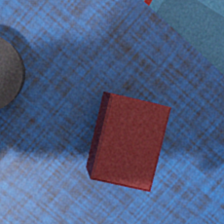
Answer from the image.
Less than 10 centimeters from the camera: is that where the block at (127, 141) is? no
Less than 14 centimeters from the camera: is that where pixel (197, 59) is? no
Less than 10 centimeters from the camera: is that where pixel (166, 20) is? no
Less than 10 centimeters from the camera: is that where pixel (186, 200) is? no
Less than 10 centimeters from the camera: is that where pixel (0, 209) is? no
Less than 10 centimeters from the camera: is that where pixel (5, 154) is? no
